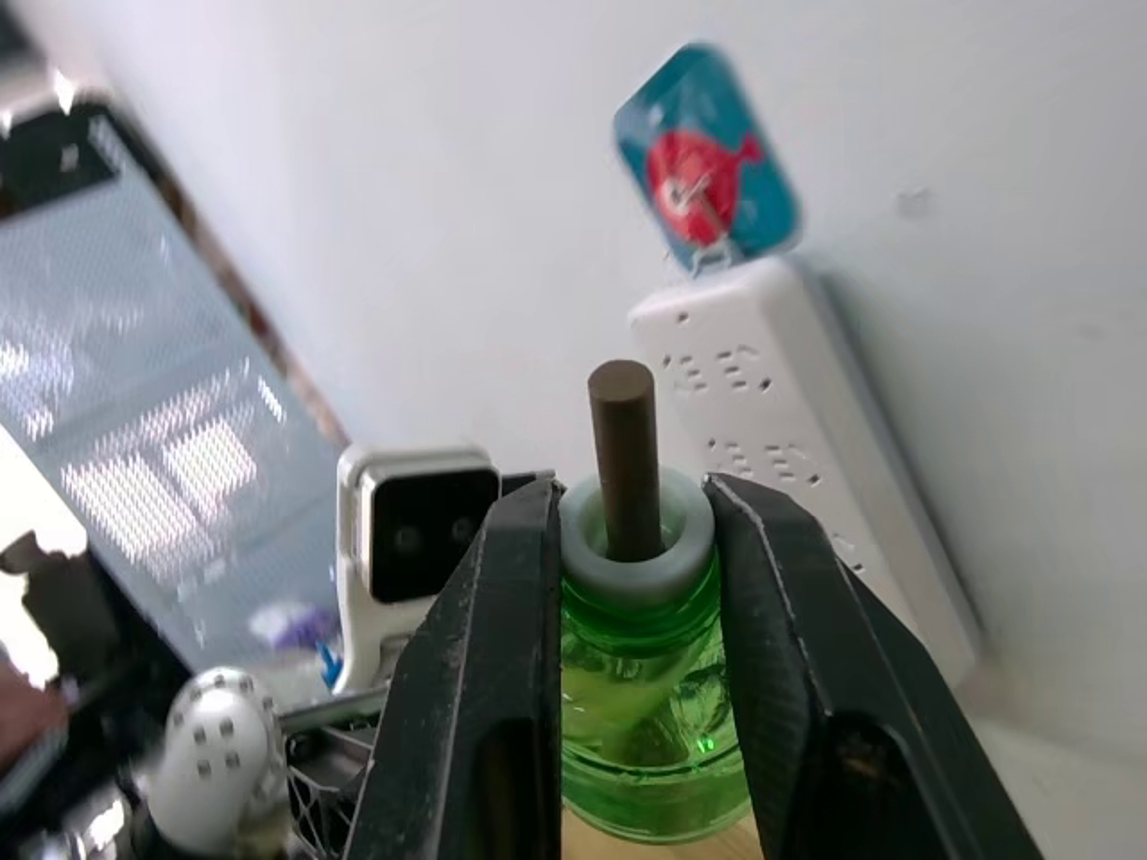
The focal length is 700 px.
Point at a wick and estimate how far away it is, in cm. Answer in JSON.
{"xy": [624, 457], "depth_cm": 8.2}
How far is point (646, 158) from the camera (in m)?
0.277
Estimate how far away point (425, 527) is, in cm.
22.2
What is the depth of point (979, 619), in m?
0.274
